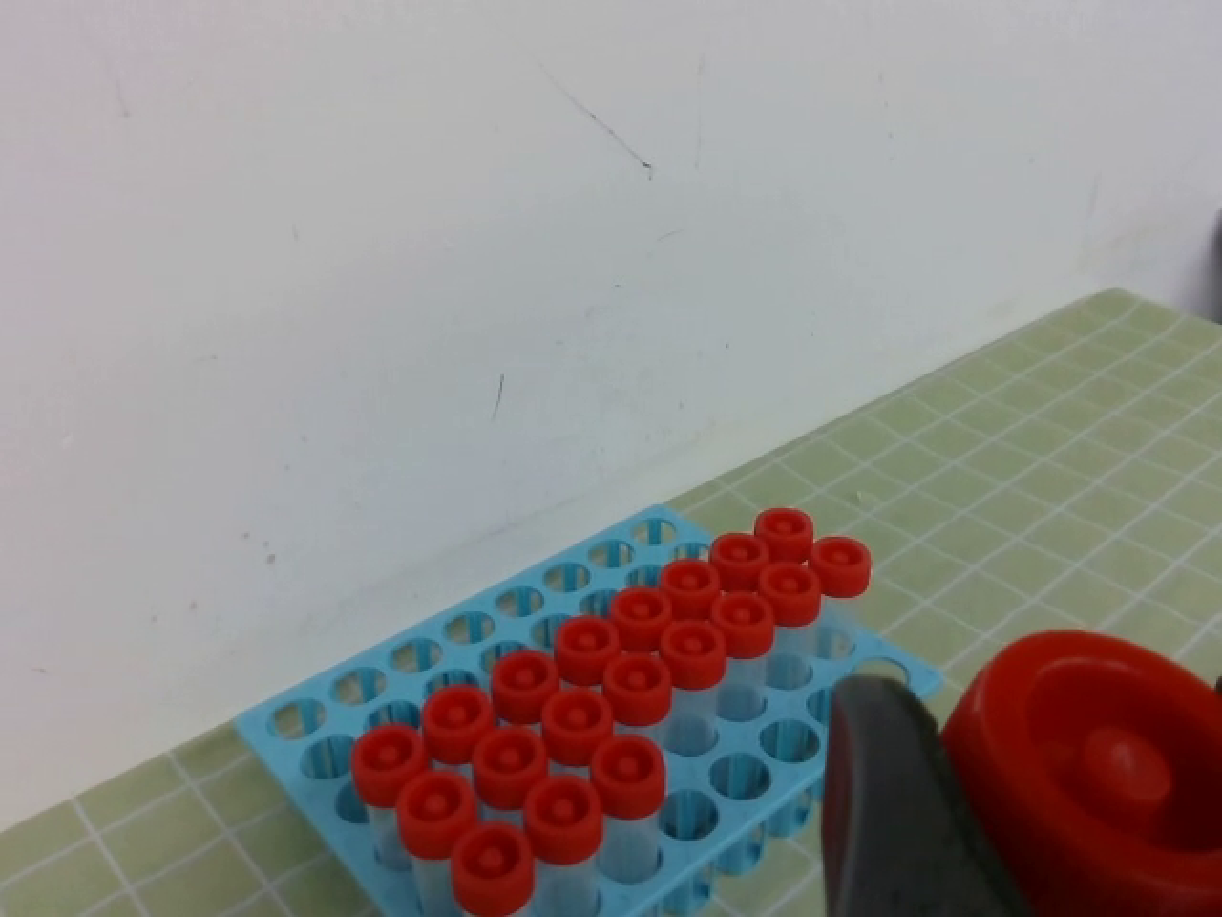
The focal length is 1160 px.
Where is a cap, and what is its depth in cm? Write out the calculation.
Location: (388, 755)
Endpoints: (357, 793), (413, 730)
Span in the image = √((413 − 357)² + (793 − 730)²) = 84 px
True span ≈ 3.3 cm
Distance from the camera = focal length × true span / span in the image = 1160 × 3.3 / 84 = 45.6 cm
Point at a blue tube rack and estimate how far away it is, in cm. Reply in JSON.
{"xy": [749, 791], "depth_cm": 50.5}
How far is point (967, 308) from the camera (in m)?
0.882
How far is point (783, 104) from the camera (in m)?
0.670
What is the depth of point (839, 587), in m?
0.526
